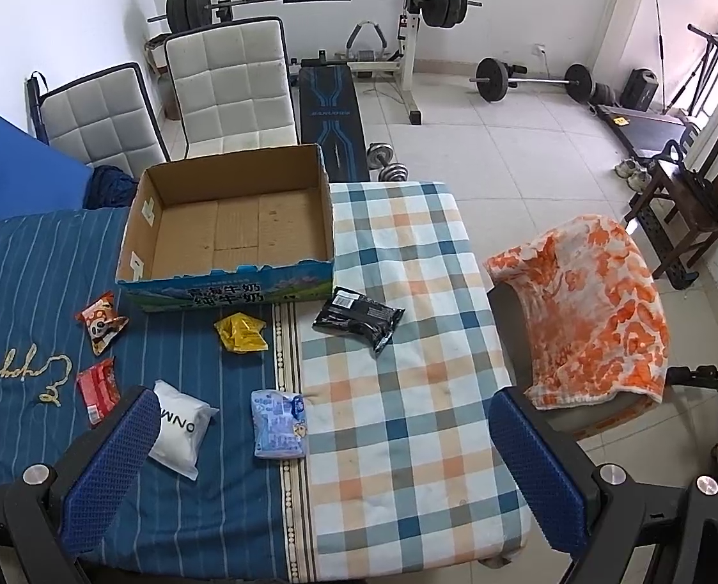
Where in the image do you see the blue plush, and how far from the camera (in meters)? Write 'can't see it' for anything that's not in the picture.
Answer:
can't see it
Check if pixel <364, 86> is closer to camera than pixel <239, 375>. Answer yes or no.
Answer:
no
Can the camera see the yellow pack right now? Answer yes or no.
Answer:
yes
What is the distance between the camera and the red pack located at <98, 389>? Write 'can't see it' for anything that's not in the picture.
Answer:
Roughly 0.495 metres from the viewpoint.
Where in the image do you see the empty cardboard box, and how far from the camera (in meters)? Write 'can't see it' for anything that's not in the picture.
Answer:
<229, 226>, 0.681 metres
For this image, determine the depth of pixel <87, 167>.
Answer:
Around 0.980 metres.
